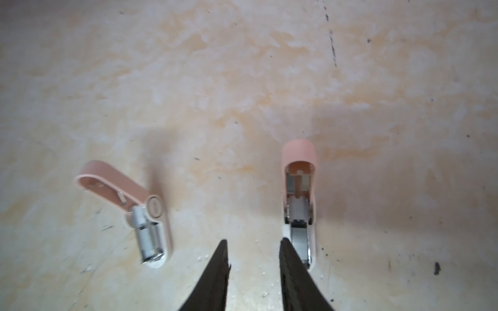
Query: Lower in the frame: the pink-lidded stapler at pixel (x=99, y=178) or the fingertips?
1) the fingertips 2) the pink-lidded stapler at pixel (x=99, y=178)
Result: 1)
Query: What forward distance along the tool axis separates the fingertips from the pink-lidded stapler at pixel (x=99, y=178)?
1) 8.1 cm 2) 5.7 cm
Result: 2)
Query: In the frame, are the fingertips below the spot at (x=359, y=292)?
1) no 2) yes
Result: 1)
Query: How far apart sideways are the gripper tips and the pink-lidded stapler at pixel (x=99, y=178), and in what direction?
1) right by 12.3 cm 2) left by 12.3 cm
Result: 2)
